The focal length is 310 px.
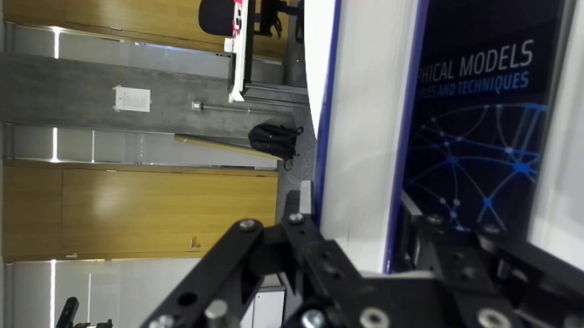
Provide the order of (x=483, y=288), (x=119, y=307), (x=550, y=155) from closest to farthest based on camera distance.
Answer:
(x=483, y=288) → (x=550, y=155) → (x=119, y=307)

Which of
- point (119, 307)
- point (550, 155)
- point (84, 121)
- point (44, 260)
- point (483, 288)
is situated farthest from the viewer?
point (119, 307)

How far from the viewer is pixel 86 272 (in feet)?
11.35

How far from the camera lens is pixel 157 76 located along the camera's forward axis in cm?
301.2

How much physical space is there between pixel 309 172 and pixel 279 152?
539 millimetres

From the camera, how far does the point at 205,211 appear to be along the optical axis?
3.61 m

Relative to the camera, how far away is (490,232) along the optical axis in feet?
0.38

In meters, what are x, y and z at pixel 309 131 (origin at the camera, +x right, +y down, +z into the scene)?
(0.198, -0.292, 2.832)

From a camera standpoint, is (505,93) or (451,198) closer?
(505,93)

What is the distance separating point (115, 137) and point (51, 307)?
2.00 m

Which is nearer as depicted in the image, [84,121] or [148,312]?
[84,121]

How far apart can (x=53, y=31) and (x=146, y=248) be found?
2427mm

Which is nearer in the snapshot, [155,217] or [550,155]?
[550,155]

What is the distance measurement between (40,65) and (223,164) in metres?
1.92

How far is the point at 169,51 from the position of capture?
332.5 centimetres

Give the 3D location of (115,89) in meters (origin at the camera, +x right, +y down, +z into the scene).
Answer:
(-1.627, -0.698, 2.954)

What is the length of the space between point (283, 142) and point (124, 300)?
2597 mm

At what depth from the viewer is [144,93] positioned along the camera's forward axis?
9.874 ft

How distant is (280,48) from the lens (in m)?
3.57

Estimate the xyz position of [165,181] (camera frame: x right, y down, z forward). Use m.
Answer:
(-1.348, 0.199, 3.456)

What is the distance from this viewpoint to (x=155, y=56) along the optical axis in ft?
10.84

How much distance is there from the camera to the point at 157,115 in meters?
3.09

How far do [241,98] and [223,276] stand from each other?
2.02 meters
